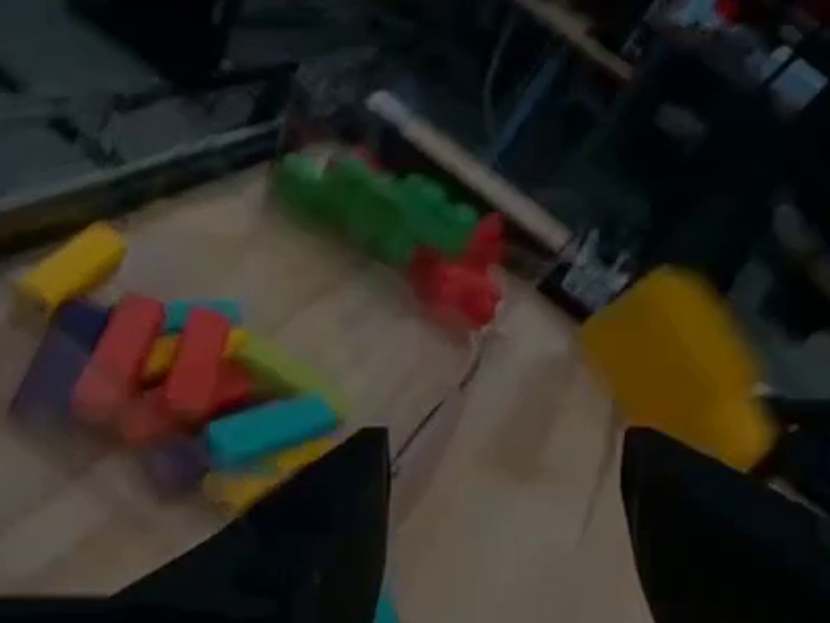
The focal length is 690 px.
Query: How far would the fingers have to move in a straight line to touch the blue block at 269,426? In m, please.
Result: 0.277 m
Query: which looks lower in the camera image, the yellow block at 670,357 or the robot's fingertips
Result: the robot's fingertips
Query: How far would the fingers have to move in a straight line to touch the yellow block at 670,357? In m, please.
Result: 0.102 m
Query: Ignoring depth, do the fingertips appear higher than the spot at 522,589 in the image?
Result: yes
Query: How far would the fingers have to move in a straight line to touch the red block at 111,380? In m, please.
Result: 0.286 m
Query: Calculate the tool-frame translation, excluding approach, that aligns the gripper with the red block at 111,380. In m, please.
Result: left: 0.178 m, then down: 0.075 m
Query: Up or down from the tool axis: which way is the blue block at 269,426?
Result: down
